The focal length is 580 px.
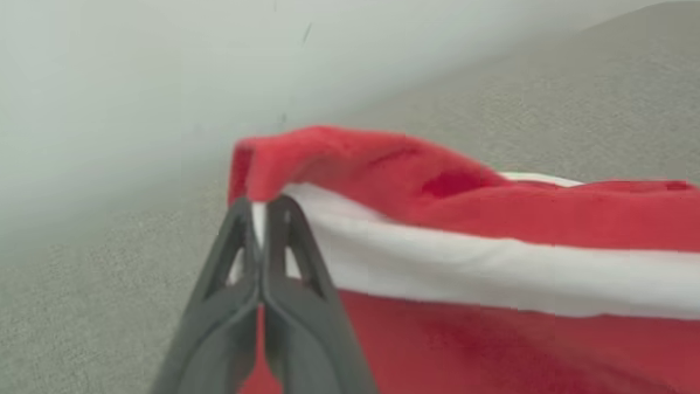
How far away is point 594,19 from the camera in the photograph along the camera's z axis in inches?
27.89

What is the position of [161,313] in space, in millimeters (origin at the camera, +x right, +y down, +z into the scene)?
(-97, 60, 286)

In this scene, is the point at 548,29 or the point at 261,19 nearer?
the point at 261,19

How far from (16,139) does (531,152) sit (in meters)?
0.372

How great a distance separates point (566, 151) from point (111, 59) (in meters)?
0.327

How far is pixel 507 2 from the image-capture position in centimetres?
60.8

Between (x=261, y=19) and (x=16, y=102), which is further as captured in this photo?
(x=261, y=19)

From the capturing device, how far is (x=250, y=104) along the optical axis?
50.9cm

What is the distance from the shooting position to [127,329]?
0.278m

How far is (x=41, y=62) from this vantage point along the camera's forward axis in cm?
37.6

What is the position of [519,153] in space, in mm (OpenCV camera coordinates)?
(108, -29, 395)

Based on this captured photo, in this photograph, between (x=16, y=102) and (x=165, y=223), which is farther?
(x=16, y=102)

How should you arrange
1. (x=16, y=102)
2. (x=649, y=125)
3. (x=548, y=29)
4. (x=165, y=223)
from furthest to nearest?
(x=548, y=29) → (x=649, y=125) → (x=16, y=102) → (x=165, y=223)

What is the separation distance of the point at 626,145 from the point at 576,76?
0.090m

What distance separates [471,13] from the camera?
1.936 feet

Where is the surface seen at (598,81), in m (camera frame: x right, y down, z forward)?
(0.188, -0.090, 0.469)

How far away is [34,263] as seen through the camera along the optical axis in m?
0.312

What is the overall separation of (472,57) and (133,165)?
1.230ft

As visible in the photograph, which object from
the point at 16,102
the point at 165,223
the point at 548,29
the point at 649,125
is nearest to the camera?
the point at 165,223

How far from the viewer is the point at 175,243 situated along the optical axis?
1.060 ft

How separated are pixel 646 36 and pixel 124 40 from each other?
437 millimetres

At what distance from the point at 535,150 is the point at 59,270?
30.9cm

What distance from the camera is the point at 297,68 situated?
51.2 centimetres
